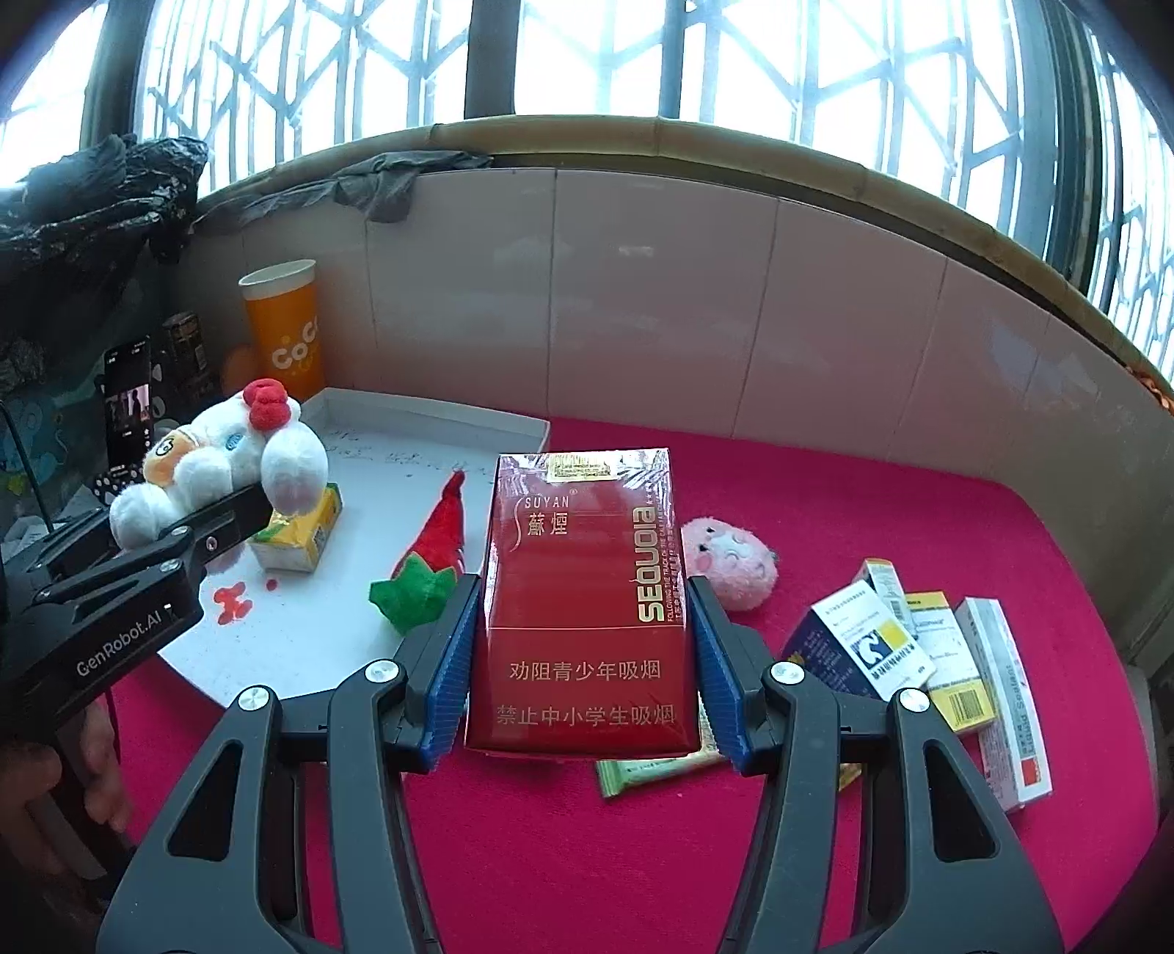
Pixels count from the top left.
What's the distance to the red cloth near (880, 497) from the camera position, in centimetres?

~38.2 cm

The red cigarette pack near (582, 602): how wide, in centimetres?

~4.8 cm

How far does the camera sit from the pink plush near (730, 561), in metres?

~0.262 m

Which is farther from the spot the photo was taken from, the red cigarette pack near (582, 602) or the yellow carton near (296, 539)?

the yellow carton

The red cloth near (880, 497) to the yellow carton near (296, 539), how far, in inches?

~20.0 in

